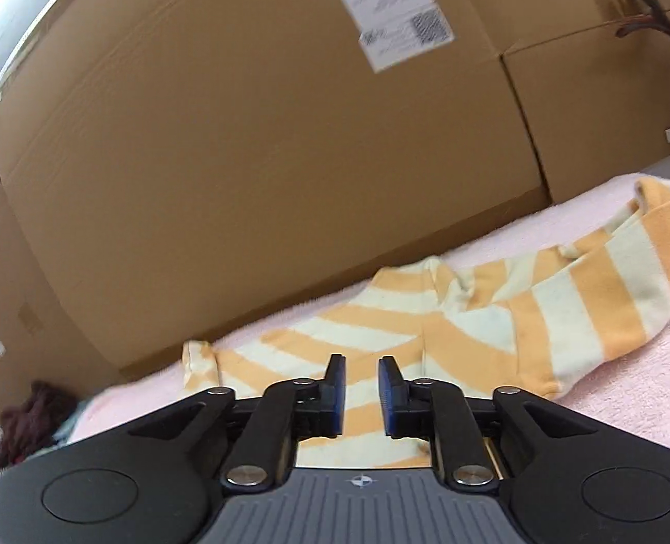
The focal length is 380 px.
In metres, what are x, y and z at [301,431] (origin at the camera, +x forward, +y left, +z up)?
(0.089, 0.009, -0.039)

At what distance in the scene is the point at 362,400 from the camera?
22.8 cm

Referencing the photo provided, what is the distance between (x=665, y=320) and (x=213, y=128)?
401mm

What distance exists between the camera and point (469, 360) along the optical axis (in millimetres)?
200

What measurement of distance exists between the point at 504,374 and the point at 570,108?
29.3cm

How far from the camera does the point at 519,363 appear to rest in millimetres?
171

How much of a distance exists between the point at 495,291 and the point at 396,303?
0.306 ft

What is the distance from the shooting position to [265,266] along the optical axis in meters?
0.429

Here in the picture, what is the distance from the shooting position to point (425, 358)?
0.229 metres

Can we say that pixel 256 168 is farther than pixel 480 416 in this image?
Yes

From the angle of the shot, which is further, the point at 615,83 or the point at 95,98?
the point at 95,98

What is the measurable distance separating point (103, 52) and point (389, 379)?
0.462 meters

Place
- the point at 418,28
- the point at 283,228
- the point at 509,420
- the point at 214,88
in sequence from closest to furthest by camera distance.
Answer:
1. the point at 509,420
2. the point at 418,28
3. the point at 214,88
4. the point at 283,228

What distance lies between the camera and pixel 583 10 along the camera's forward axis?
25.8 cm

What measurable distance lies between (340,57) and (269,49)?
0.069 m

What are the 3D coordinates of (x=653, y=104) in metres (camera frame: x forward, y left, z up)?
(0.288, -0.352, 0.190)

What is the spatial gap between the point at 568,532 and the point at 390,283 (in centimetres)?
31.1

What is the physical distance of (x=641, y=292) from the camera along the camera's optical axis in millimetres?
157

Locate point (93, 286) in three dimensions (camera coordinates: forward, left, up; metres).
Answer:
(0.475, 0.349, -0.022)

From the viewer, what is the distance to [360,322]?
1.052 feet

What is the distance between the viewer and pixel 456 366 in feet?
0.669

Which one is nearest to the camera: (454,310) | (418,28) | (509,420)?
(509,420)

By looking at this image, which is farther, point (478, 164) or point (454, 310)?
point (478, 164)
